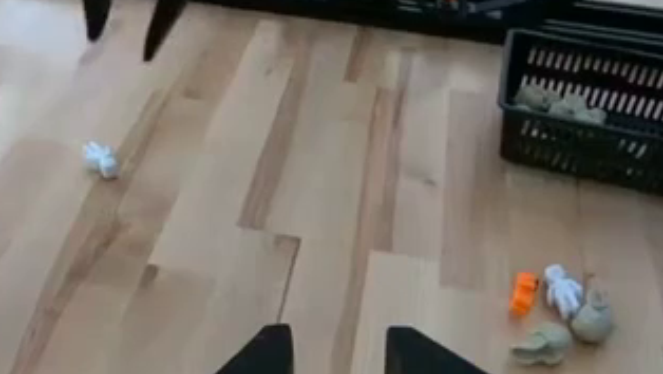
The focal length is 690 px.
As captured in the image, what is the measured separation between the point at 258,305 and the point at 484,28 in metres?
0.36

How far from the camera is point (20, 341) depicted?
0.35m

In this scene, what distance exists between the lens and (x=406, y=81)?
1.901ft

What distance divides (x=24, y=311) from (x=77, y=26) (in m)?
0.32

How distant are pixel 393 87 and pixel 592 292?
0.24 metres

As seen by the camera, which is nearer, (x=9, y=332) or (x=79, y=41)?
(x=9, y=332)

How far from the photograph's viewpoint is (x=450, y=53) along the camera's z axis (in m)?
0.62

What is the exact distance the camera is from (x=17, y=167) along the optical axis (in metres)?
0.46

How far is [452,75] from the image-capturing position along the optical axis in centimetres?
59.1

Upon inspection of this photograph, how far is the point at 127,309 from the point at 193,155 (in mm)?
142

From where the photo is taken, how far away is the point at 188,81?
0.55 metres

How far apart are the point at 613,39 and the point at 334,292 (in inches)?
15.12

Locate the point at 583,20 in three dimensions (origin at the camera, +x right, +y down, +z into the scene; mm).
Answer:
(227, -150, 649)

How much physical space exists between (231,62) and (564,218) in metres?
0.29

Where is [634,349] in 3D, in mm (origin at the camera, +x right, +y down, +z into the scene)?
(170, 92, 392)

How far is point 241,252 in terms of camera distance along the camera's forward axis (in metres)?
0.42

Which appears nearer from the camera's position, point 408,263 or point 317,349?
point 317,349

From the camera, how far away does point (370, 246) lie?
0.43 m

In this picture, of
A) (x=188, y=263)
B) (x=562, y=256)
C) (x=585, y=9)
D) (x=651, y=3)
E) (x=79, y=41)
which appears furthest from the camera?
(x=651, y=3)

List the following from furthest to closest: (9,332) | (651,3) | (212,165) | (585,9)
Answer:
(651,3) → (585,9) → (212,165) → (9,332)

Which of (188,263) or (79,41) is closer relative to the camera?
(188,263)

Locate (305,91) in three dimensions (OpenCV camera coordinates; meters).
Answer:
(-0.022, -0.075, 0.554)

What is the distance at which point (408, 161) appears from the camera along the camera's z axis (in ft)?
1.64
